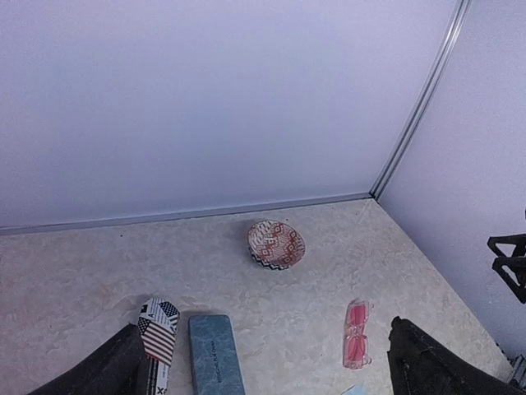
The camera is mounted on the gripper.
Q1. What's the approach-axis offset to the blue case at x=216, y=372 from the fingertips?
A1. 14.7 centimeters

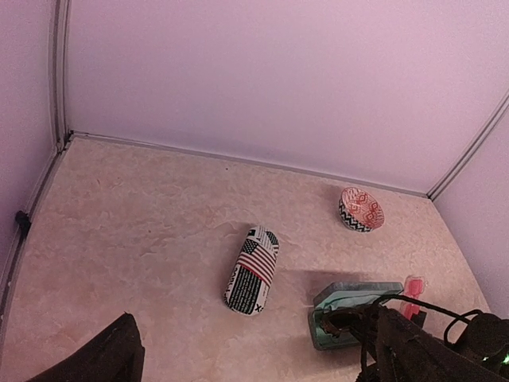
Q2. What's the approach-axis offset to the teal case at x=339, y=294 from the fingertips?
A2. 21.4 centimeters

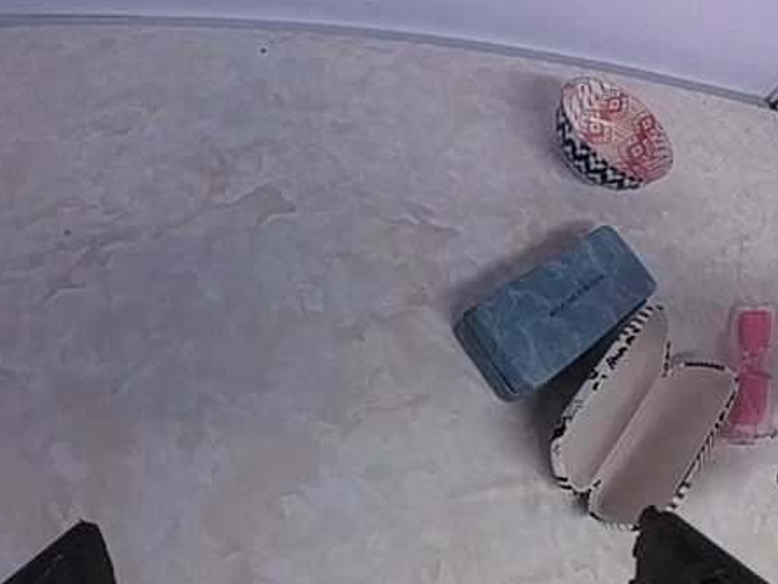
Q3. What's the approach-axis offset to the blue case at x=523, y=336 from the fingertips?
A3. 25.2 centimeters

